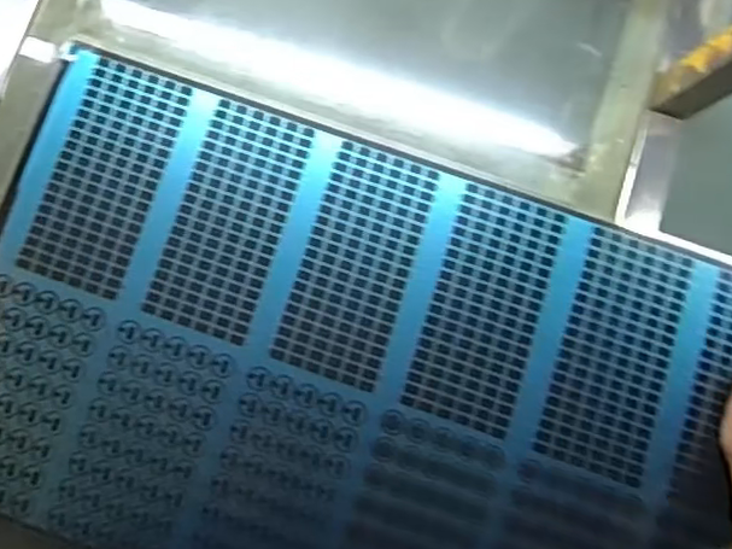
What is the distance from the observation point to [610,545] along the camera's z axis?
1.859 feet

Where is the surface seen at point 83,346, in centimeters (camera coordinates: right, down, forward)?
(-20.5, 5.3, 50.0)

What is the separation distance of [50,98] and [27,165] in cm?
5.5

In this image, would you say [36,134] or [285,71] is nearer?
[36,134]

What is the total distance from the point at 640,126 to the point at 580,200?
3.21 inches

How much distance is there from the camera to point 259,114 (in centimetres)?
55.0

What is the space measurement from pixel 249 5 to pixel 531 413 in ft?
1.247

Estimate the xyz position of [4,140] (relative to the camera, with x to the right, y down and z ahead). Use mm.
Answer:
(-273, -102, 506)

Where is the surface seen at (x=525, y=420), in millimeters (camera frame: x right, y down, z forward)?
(108, 104, 567)

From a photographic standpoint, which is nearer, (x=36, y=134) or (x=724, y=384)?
(x=36, y=134)

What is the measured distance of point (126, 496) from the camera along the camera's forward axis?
1.624ft

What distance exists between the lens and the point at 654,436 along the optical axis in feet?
1.926

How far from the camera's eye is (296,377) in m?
0.532

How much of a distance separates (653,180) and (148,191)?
0.389 m

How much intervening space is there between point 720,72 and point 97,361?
1.565 feet

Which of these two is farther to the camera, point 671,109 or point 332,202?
point 671,109

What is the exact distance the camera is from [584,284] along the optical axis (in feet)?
1.934

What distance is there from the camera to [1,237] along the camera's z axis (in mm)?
497

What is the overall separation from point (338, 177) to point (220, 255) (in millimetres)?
107

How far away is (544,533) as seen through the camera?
559mm

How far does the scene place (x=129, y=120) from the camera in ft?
1.730
